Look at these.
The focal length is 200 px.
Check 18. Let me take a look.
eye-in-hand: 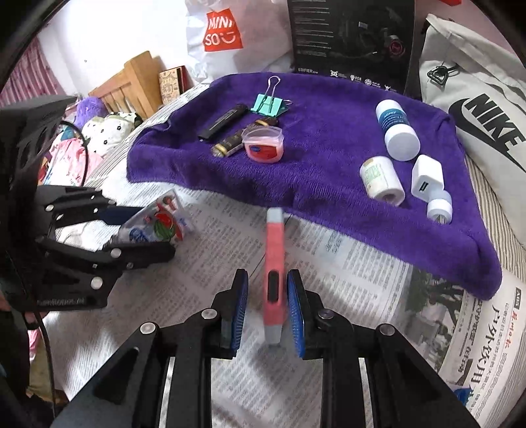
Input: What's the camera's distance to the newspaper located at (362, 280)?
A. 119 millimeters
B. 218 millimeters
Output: A
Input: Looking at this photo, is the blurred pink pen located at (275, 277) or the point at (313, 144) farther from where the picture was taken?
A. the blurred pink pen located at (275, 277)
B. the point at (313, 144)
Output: B
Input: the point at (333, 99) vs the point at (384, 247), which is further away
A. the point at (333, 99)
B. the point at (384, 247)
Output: A
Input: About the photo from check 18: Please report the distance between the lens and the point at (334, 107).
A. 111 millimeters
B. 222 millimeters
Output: B
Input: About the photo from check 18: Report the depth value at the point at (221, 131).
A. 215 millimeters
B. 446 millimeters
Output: A
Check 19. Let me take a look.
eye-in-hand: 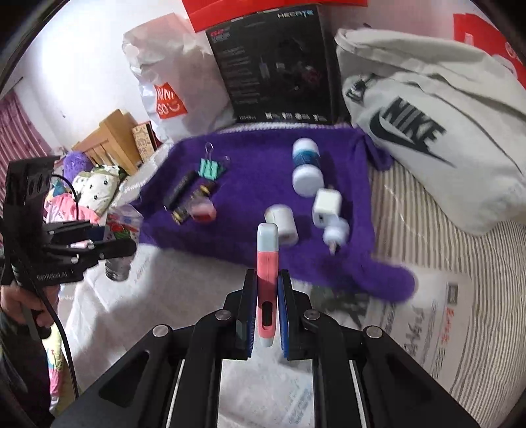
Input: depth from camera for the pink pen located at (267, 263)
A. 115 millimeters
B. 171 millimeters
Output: A
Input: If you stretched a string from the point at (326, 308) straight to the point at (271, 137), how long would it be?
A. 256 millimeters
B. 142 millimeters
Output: A
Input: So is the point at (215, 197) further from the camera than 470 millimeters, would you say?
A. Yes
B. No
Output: B
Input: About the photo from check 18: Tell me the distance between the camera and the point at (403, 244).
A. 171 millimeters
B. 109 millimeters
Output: B
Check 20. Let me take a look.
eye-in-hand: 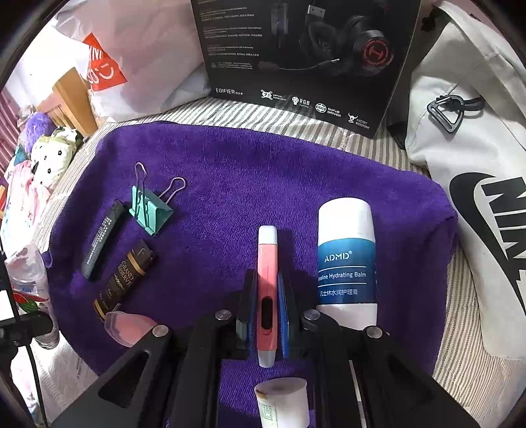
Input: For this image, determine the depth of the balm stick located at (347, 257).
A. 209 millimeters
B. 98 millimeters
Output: B
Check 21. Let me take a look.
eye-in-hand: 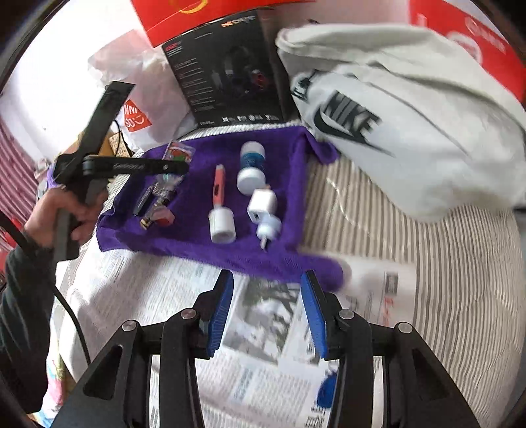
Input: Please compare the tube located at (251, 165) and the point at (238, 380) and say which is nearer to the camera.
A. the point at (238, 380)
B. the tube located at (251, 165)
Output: A
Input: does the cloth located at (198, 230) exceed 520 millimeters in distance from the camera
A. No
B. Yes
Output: A
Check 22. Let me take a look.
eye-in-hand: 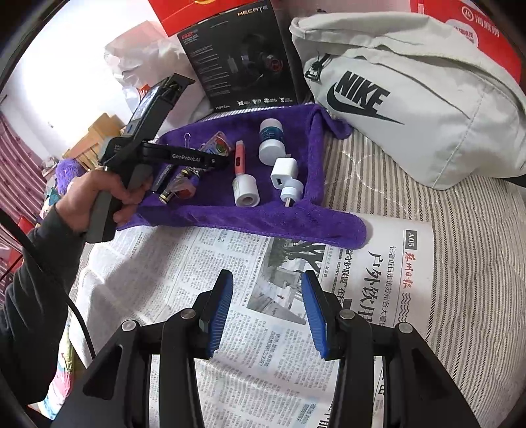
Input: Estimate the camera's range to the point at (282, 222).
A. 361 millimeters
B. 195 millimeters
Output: B
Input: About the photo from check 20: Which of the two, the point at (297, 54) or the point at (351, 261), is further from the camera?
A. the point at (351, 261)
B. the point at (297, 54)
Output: B
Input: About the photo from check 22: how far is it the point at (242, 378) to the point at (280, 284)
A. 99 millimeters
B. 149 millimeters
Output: A
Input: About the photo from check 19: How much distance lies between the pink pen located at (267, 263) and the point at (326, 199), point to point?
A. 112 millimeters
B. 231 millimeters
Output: A
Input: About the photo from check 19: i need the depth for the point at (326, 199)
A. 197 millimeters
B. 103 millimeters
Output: A
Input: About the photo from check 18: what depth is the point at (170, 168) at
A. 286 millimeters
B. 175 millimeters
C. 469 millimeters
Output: B
